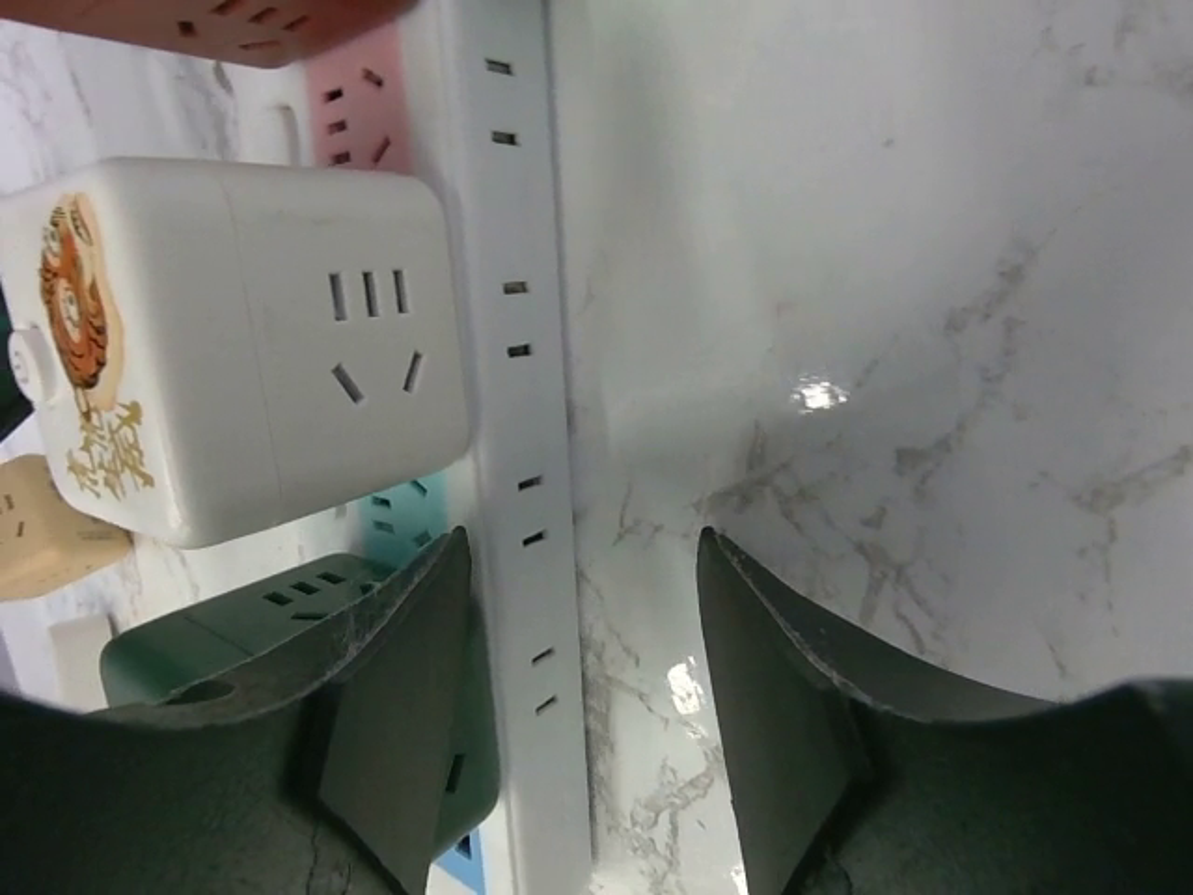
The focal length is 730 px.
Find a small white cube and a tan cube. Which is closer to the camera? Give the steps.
Small white cube: at (233, 345), depth ≈ 10.6 cm
Tan cube: at (51, 545), depth ≈ 33.6 cm
Comparison: 10.6 < 33.6
Answer: small white cube
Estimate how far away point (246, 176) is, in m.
0.107
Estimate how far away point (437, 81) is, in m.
0.134
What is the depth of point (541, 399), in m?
0.161
